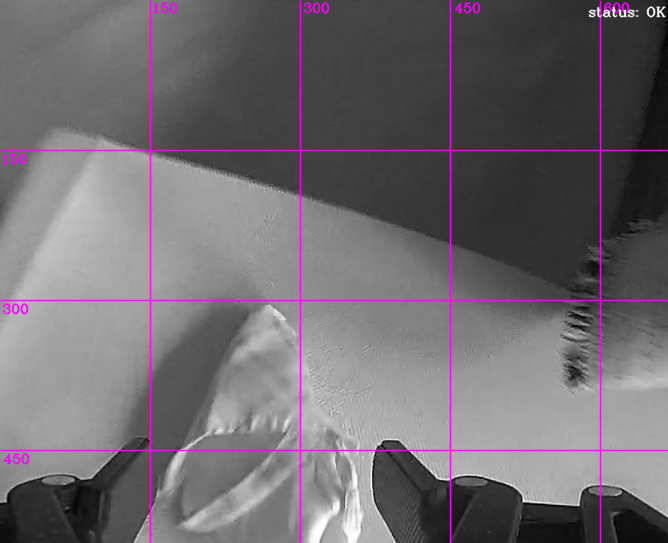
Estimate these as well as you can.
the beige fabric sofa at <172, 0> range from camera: 34.2 cm.
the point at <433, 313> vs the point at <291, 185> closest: The point at <433, 313>.
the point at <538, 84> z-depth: 31.0 cm.
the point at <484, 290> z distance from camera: 21.0 cm.
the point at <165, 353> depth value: 21.0 cm.
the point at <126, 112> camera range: 32.4 cm.
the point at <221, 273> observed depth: 21.7 cm.
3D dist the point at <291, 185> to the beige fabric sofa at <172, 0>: 15.3 cm.
